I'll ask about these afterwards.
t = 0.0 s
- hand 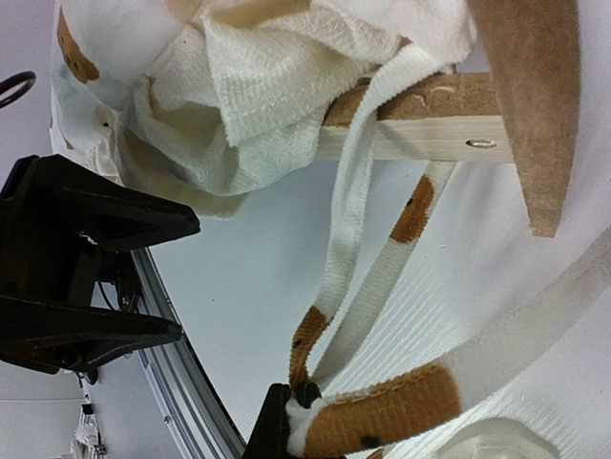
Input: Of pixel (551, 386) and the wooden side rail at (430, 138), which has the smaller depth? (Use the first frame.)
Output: The wooden side rail at (430, 138).
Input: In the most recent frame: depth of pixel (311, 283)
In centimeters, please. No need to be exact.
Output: Roughly 25 cm.
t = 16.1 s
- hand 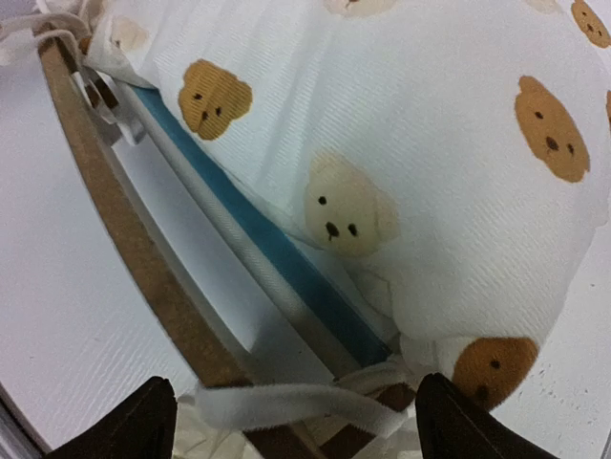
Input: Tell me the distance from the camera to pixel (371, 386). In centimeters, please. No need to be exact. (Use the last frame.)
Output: Roughly 11 cm.
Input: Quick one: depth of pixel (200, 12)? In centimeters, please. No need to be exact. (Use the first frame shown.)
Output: Roughly 8 cm.
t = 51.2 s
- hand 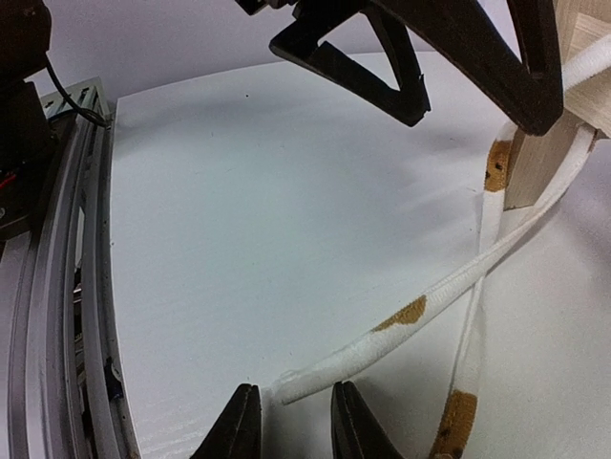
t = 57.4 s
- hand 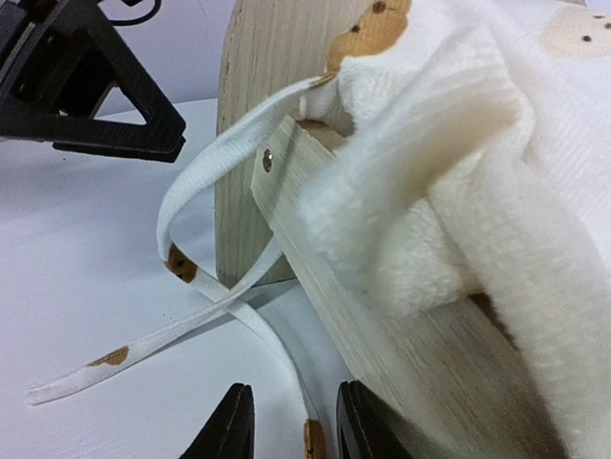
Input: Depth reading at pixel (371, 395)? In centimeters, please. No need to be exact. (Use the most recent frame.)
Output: Roughly 9 cm.
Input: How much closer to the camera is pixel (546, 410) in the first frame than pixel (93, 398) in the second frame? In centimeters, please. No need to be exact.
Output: 7 cm.
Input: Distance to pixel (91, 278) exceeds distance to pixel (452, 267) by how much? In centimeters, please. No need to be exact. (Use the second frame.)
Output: Roughly 14 cm.
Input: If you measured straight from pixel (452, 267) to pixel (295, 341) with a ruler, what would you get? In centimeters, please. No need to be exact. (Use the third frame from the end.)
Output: Roughly 17 cm.
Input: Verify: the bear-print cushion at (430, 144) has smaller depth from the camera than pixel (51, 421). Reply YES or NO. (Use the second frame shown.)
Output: YES.
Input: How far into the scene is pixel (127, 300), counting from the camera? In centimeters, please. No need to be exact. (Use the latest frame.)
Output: Roughly 18 cm.
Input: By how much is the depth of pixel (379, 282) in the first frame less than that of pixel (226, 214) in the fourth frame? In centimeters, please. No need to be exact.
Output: 6 cm.
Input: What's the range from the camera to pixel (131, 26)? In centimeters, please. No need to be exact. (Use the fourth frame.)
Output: Roughly 37 cm.
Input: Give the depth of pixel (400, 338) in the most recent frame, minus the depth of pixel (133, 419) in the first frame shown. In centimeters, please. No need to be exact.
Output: -37 cm.
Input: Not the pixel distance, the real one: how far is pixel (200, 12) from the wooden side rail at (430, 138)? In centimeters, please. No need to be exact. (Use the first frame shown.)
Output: Roughly 8 cm.
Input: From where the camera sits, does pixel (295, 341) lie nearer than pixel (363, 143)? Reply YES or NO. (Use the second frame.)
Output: NO.
